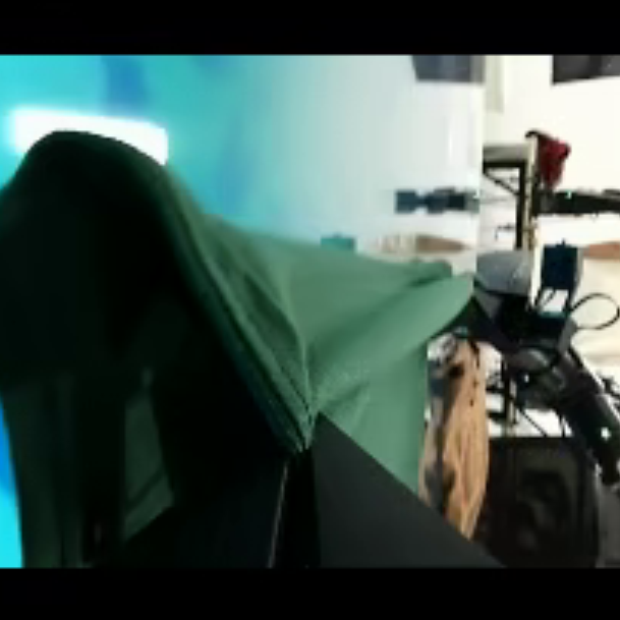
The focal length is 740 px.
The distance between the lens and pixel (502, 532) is 71.0 inches.
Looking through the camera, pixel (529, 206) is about 103.1 inches away.
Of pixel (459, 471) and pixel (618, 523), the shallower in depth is pixel (459, 471).
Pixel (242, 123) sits 11.9 inches from the camera.
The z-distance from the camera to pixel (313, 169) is 15.4 inches.
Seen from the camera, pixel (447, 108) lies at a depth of 29.7 inches.
